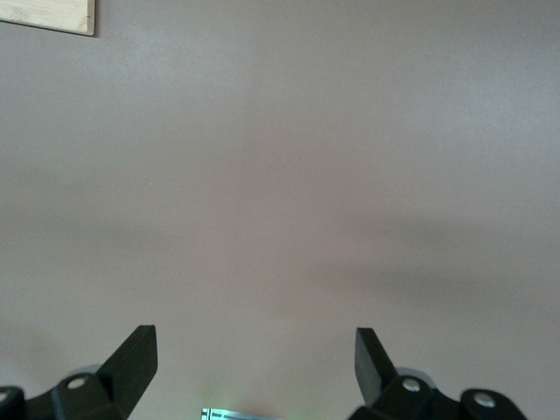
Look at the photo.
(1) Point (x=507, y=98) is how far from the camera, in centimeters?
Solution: 48 centimeters
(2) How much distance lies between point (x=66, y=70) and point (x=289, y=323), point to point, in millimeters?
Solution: 533 millimeters
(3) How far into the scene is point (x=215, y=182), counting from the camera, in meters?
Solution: 0.53 meters
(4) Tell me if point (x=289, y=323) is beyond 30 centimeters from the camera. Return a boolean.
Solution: true
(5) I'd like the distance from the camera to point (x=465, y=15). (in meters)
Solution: 0.46 meters
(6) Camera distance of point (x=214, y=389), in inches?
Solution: 25 inches
